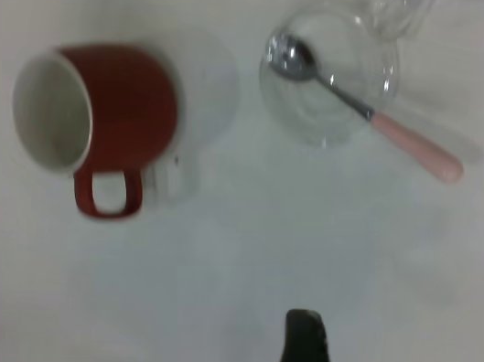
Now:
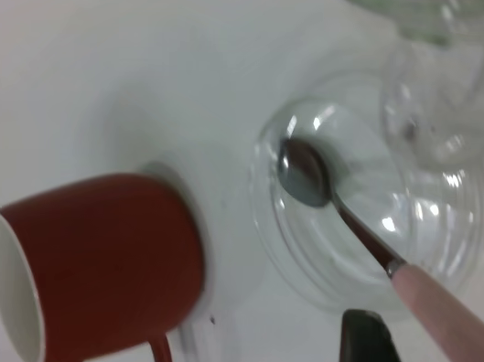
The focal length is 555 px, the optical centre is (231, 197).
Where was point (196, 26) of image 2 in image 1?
out of view
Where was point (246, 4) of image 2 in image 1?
out of view
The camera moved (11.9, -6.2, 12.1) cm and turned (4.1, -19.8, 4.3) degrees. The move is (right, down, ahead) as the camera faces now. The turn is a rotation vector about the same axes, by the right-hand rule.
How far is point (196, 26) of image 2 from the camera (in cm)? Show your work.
Match in image 1: out of view, so can't triangulate
Depth by eye ≈ 25.9 cm
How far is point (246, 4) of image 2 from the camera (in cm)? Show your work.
Match in image 1: out of view, so can't triangulate
Depth by eye ≈ 23.1 cm
